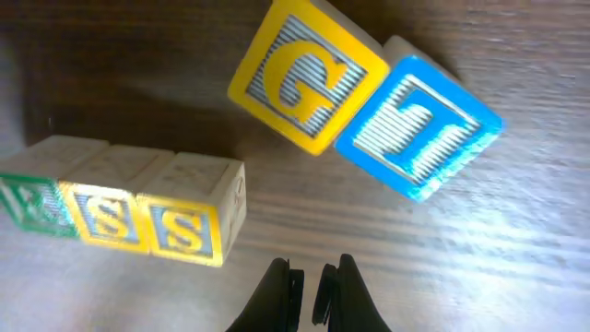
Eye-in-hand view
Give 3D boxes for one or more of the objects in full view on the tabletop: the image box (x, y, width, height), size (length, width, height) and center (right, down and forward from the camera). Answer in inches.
1. yellow letter block: [137, 153, 109, 114]; [1.2, 1.2, 1.2]; [-1.4, 0.6, 4.7] in

